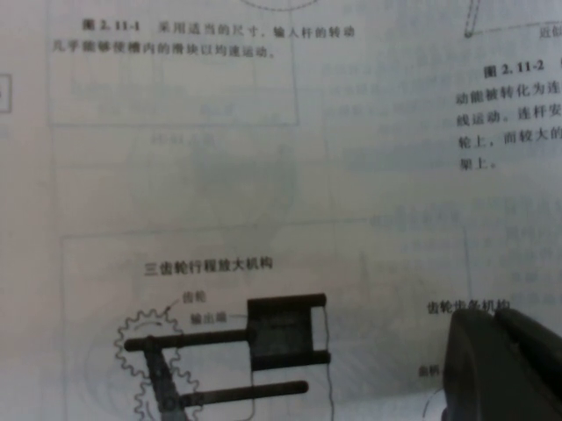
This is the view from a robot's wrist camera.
Locate a printed paper and estimate the distance from the camera (cm). If it isn't there, say skip.
=> (x=263, y=174), 12.1 centimeters
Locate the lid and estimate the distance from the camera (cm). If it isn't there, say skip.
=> skip
